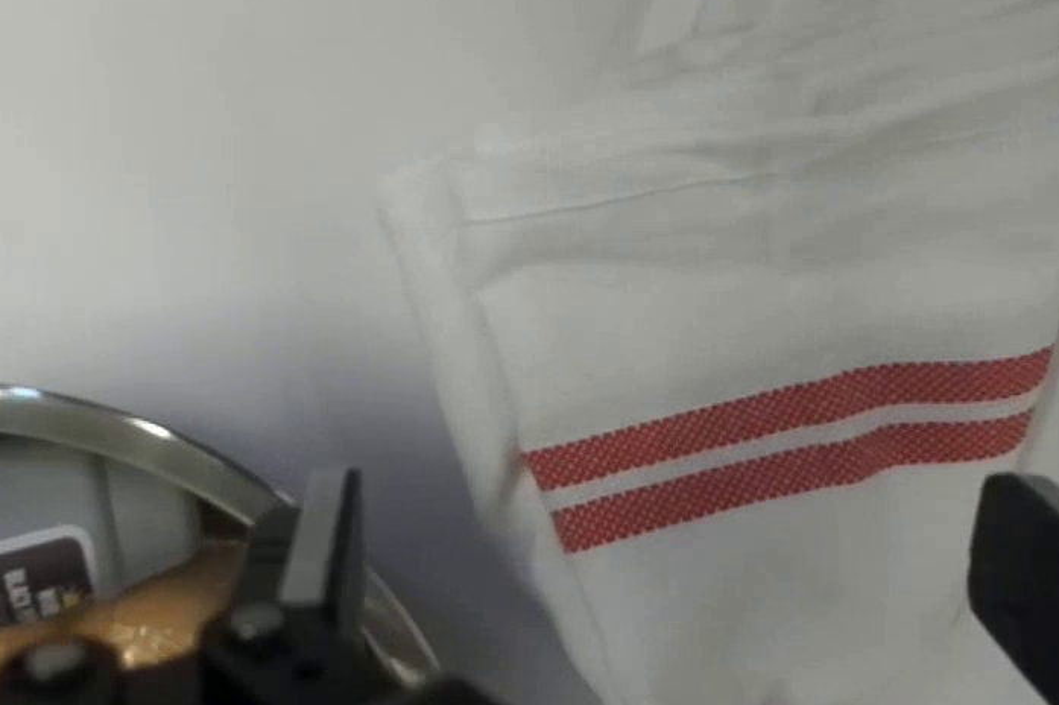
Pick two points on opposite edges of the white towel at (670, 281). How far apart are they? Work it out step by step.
Actual span ≈ 14.4 cm
Endpoints: (388, 219), (1046, 365)
Span in the image = √((1046 - 388)² + (365 - 219)²) = 674 px
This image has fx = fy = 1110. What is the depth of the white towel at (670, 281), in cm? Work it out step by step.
Depth = focal length · actual span / span in the image = 1110 · 14.4 / 674 = 23.7 cm
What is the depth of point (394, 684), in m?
0.103
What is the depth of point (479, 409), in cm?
25.0
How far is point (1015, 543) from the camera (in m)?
0.150
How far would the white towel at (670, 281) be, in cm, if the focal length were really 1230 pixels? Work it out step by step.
Depth = focal length · actual span / span in the image = 1230 · 14.4 / 674 = 26.3 cm
